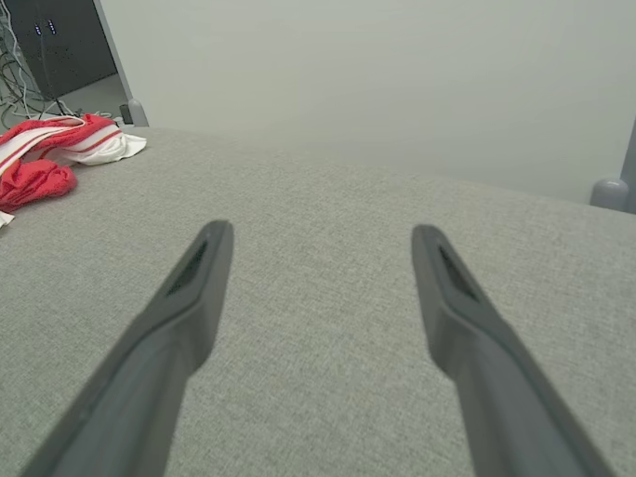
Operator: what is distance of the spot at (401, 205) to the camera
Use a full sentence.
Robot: The spot at (401, 205) is at a depth of 34.0 cm.
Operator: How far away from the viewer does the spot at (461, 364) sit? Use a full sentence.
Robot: Relative to the camera, the spot at (461, 364) sits at a depth of 7.8 cm.
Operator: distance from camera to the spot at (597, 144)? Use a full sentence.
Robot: The camera sees the spot at (597, 144) at a depth of 52.7 cm.
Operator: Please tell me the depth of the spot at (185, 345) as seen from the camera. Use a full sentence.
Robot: The depth of the spot at (185, 345) is 8.1 cm.
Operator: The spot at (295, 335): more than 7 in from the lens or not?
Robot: yes
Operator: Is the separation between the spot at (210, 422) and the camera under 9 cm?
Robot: no
